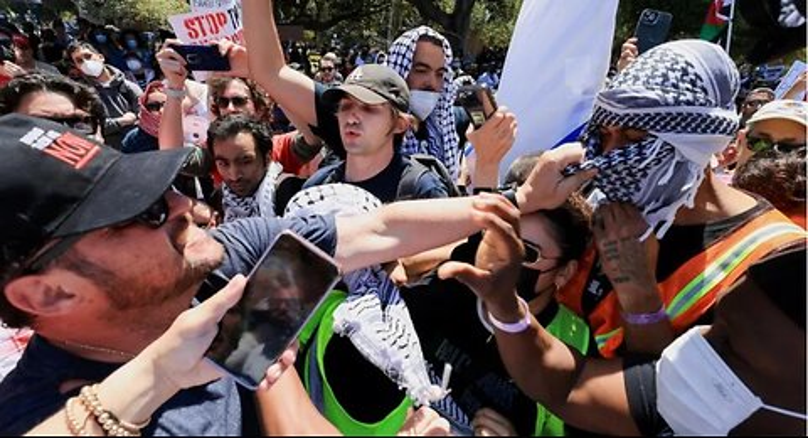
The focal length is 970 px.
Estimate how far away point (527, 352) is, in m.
1.747
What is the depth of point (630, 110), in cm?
193.7
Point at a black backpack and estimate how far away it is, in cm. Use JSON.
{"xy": [419, 170], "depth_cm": 254.8}
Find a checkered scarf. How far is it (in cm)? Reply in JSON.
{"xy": [372, 300], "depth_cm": 194.4}
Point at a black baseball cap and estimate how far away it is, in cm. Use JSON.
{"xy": [372, 88], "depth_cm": 259.7}
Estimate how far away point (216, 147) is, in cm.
300.6
